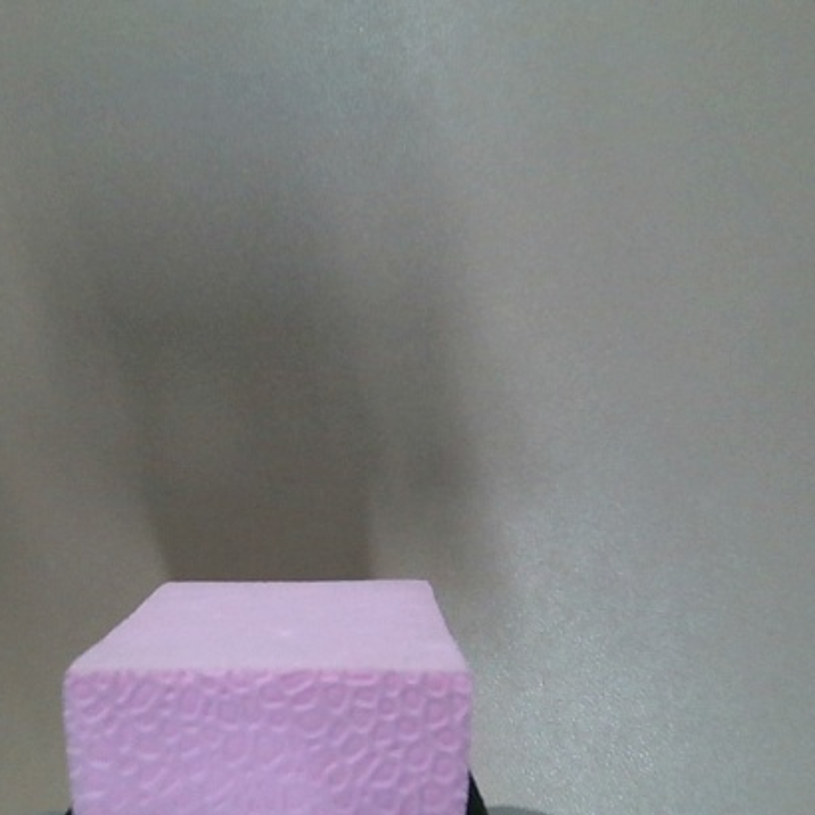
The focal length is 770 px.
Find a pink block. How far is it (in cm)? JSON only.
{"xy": [267, 734], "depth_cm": 10.7}
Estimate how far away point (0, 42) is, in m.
0.247
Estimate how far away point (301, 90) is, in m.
0.237
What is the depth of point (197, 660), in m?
0.108
